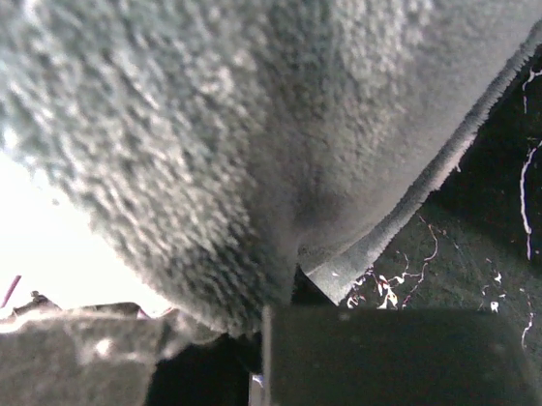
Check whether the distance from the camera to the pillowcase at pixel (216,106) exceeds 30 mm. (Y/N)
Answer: Y
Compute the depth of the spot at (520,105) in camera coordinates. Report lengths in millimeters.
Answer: 129 mm
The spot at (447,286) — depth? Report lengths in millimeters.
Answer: 176 mm
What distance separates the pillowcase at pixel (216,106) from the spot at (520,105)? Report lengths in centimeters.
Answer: 11.2 cm
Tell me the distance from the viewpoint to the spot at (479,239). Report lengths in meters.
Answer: 0.156 m
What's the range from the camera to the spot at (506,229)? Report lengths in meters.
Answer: 0.147 m
